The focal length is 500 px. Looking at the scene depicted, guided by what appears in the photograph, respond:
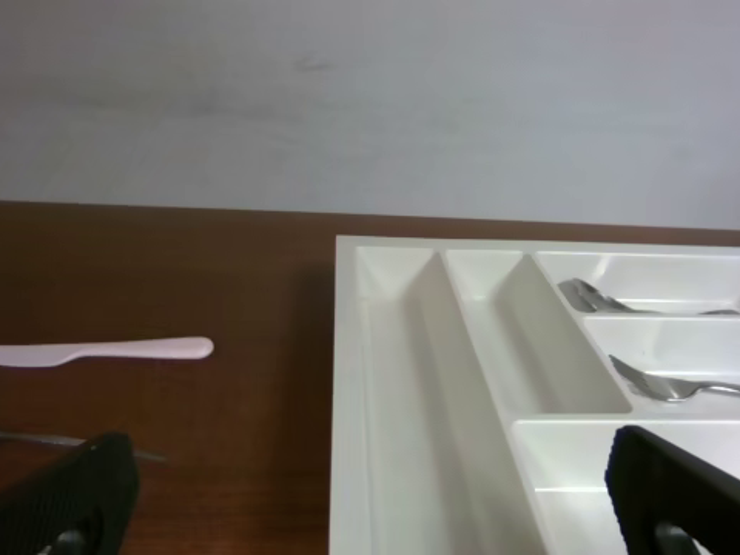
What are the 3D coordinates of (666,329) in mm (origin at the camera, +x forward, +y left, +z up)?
(372, -224, -39)

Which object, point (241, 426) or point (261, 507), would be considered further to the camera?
point (241, 426)

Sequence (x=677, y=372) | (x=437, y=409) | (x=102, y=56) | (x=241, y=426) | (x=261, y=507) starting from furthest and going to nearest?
(x=102, y=56) → (x=677, y=372) → (x=437, y=409) → (x=241, y=426) → (x=261, y=507)

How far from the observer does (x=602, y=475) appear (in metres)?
0.288

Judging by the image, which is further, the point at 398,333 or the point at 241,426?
the point at 398,333

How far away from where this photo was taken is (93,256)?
491mm

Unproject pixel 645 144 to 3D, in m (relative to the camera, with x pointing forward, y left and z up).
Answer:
(0.593, -0.330, 0.160)

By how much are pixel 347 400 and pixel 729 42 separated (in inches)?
23.17

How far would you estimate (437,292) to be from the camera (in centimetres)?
43.3

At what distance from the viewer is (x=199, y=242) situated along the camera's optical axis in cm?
52.9

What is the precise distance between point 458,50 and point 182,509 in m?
0.497

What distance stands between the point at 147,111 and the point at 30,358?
1.010 ft

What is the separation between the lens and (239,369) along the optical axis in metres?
0.364

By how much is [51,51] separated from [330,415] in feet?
1.590

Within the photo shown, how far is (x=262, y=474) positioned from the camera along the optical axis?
0.289 meters

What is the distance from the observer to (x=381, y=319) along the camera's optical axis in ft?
1.416

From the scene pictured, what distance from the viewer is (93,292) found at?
438 millimetres
